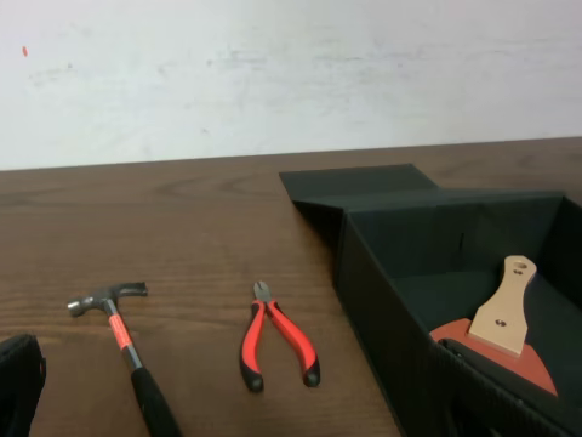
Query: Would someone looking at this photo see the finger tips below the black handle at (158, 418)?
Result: No
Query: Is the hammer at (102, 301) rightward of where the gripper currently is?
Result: No
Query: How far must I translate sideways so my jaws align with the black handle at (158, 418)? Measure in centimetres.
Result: left 4.9
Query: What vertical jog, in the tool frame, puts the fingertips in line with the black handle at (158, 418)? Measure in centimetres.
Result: down 15.0
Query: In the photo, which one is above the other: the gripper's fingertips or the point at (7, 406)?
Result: The gripper's fingertips
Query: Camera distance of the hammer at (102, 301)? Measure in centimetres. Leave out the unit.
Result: 34.1
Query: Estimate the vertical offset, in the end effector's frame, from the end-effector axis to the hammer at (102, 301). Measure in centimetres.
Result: down 14.2
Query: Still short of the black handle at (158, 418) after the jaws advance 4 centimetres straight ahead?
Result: Yes
